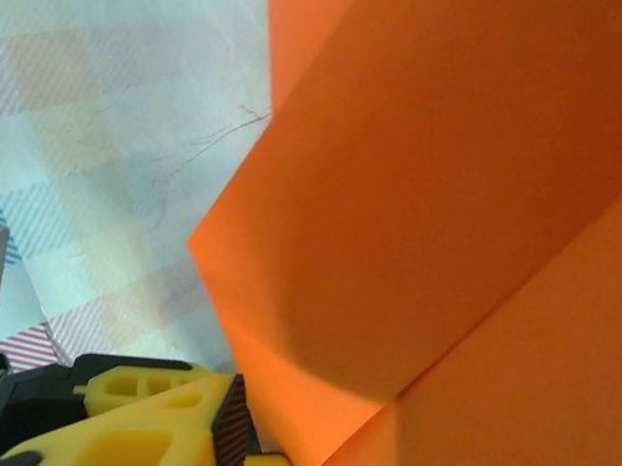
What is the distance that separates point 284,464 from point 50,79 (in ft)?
0.644

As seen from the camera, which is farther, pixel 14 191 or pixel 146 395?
pixel 14 191

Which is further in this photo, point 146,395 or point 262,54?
point 146,395

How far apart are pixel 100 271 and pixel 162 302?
89mm

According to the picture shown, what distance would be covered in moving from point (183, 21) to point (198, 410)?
9.4 centimetres

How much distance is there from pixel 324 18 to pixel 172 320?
166mm

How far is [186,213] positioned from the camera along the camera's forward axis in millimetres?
164

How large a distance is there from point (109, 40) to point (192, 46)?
55 millimetres

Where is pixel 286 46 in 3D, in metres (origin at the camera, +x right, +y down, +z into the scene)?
(-0.005, -0.037, 0.095)

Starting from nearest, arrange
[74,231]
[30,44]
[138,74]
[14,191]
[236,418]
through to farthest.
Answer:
[236,418], [138,74], [30,44], [74,231], [14,191]

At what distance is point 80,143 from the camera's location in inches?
8.87

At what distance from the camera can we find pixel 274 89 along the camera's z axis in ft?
0.341

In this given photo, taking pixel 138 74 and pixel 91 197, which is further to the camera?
pixel 91 197

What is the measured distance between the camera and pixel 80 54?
18.4 cm

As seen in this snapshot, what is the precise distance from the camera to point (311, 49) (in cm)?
8.9

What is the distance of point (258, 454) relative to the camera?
150 mm

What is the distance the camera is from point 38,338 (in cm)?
63.3

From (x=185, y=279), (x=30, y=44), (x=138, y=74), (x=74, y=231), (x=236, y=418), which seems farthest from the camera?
(x=74, y=231)

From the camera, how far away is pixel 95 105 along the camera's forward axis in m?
0.192

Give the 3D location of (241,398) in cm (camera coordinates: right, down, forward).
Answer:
(-1.3, 3.0, 8.9)

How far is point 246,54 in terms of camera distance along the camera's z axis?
108 mm

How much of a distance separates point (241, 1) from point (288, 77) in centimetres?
2.1

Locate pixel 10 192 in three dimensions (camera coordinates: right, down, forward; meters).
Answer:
(-0.274, -0.037, 0.442)
